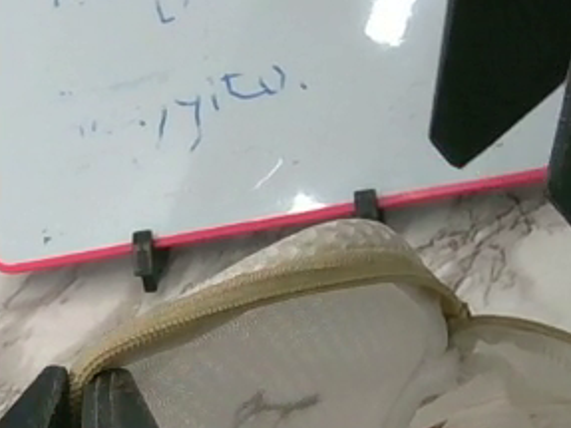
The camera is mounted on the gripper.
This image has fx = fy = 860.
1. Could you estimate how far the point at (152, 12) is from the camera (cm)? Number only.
62.6
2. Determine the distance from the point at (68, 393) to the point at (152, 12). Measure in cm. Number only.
53.4
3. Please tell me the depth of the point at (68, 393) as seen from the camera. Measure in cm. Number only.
12.4
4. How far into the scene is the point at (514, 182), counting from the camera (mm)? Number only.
531
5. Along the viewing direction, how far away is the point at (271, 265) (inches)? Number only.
6.6
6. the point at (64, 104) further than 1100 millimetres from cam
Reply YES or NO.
NO
